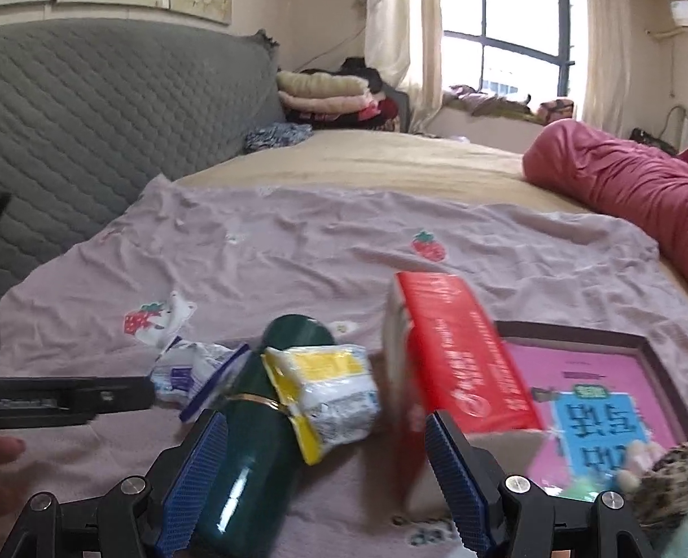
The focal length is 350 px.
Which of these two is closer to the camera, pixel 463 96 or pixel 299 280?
pixel 299 280

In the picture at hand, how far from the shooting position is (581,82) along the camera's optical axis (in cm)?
212.9

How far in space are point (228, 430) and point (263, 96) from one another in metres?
1.69

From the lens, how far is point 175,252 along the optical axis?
510 millimetres

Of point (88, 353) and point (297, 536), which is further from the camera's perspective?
point (88, 353)

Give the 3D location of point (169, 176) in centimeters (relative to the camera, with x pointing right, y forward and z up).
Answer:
(-50.5, 90.2, 31.7)

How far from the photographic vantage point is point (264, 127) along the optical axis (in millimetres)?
1515

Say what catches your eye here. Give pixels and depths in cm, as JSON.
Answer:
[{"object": "bed", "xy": [335, 174], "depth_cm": 90.6}, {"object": "green bottle", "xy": [256, 461], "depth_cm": 17.0}]

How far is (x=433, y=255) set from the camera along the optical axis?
512 mm

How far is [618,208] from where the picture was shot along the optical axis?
0.75m

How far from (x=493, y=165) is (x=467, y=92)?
1.89 m

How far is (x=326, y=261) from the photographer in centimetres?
48.6

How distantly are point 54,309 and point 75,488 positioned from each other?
28.7 cm

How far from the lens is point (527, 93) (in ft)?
8.67

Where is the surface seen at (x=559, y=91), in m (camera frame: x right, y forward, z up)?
(2.279, 2.787, 2.080)

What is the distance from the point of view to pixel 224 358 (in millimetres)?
253

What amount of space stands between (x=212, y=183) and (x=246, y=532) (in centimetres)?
86.0

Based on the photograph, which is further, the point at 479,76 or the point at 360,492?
the point at 479,76
